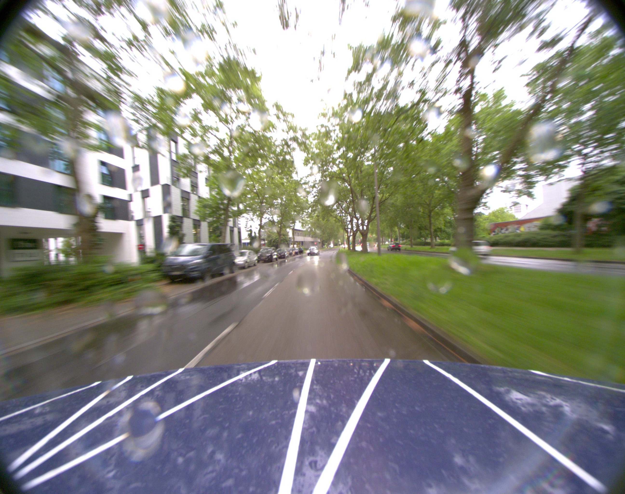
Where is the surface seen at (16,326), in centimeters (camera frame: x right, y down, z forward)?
(-726, 188, 536)

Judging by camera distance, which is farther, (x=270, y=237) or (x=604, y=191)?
(x=270, y=237)

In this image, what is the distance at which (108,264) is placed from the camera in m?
8.45

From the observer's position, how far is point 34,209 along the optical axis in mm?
14714

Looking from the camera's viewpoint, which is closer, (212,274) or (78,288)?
(78,288)

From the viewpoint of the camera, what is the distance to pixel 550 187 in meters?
34.7

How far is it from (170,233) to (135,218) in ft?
38.6

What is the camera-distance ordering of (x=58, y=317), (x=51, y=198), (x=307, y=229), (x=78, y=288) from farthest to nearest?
(x=307, y=229) → (x=51, y=198) → (x=78, y=288) → (x=58, y=317)

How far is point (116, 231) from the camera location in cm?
2032

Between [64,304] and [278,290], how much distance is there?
6335 millimetres

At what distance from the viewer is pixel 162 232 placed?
27576 mm

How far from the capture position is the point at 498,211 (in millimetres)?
59970

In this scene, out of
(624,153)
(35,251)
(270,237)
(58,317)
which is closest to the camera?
(58,317)

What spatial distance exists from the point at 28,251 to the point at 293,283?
21288 millimetres

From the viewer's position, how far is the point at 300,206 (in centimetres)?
4189

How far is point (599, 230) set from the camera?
21905mm

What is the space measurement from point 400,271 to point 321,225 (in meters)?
68.5

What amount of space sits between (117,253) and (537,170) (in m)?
39.0

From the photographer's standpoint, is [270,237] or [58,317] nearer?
[58,317]

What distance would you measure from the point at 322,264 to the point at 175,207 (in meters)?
22.8

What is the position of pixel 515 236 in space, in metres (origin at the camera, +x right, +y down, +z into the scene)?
(25.86, -1.67, 28.11)

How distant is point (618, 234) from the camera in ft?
59.8

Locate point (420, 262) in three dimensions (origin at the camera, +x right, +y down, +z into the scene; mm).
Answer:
(4746, 582, 9736)
